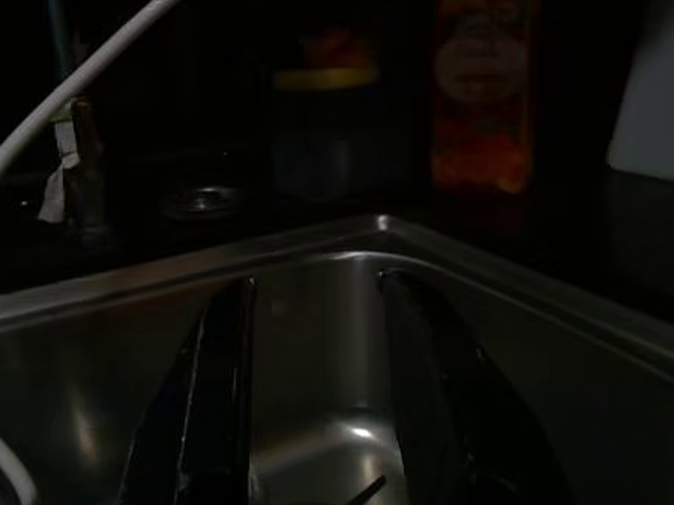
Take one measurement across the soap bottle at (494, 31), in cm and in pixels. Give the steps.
Real size ≈ 8.4 cm
Edge pixels: (436, 29), (533, 33)
Apparent size = √((533 − 436)² + (33 − 29)²) = 97 px
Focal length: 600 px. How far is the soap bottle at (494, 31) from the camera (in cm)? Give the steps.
Depth = focal length × real size ÷ apparent size = 600 × 8.4 ÷ 97 = 52.0 cm
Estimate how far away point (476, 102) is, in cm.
55.1
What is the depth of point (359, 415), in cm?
55.0
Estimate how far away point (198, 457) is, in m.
0.064
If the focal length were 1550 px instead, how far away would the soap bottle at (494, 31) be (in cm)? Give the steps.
Depth = focal length × real size ÷ apparent size = 1550 × 8.4 ÷ 97 = 134.2 cm
